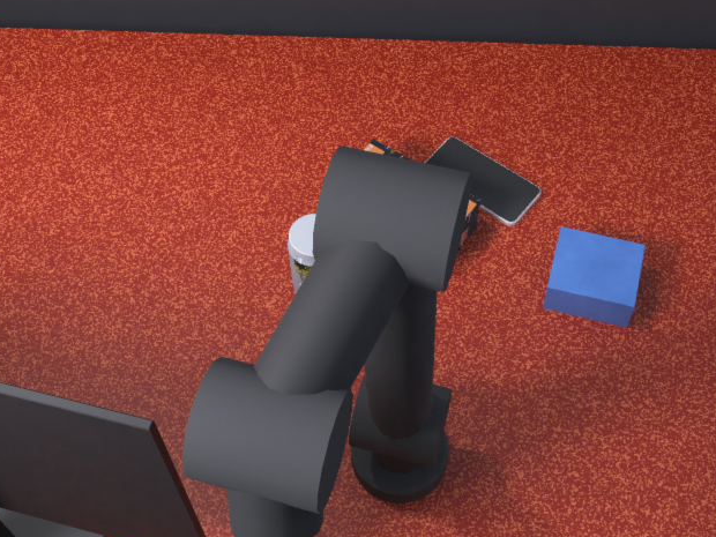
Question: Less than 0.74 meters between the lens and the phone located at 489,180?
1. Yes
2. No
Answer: 2. No

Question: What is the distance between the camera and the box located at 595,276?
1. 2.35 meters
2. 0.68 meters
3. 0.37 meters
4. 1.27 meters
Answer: 4. 1.27 meters

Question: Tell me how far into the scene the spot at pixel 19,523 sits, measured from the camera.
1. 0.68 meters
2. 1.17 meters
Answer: 2. 1.17 meters

